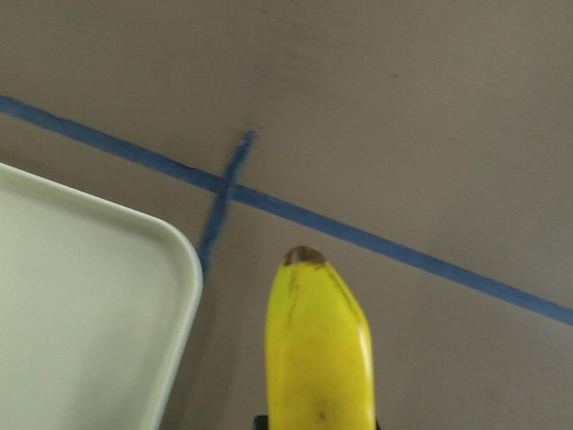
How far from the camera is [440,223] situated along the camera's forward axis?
264 mm

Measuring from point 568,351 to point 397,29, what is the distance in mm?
238

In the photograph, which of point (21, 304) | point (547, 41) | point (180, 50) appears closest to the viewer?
point (21, 304)

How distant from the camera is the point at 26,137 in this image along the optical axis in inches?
9.14

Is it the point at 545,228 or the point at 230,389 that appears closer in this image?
the point at 230,389

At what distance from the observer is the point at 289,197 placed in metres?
0.251

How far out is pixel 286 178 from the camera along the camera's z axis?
0.253 meters

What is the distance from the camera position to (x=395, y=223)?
0.852 ft

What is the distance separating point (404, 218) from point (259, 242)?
92 mm

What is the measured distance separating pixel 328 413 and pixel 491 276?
185 millimetres

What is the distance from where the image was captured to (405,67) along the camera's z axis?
27.5cm

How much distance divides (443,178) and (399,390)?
5.26 inches

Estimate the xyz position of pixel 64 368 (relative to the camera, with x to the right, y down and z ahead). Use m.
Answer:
(-0.116, 0.079, 0.218)

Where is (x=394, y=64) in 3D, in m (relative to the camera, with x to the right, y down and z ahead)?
(0.071, -0.100, 0.274)

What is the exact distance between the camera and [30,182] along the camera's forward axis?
22.4cm

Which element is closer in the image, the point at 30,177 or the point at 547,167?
the point at 30,177

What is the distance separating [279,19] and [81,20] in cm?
11.9

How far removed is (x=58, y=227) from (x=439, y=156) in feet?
0.761

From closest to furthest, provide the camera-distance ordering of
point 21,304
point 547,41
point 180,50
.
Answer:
1. point 21,304
2. point 180,50
3. point 547,41

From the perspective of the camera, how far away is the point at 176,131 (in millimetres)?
246

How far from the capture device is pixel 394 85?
27.2 centimetres

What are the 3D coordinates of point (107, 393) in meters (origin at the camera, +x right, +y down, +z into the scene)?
(-0.094, 0.093, 0.219)

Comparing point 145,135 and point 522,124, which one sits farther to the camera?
point 522,124
